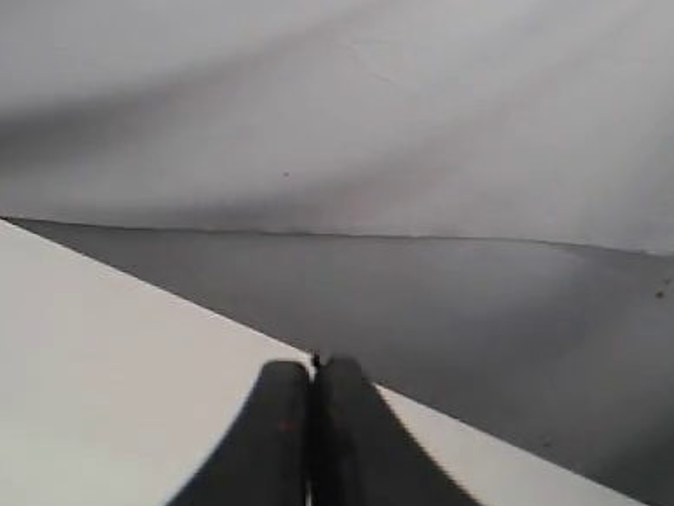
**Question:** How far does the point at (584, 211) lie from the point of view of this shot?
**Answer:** 101.1 cm

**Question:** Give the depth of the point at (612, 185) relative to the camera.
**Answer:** 99.8 cm

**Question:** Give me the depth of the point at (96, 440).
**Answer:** 50.7 cm

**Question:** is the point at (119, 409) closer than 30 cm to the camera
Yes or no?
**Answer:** No

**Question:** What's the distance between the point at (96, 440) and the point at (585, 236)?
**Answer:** 68.8 cm

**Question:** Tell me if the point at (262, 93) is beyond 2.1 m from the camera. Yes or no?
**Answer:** No

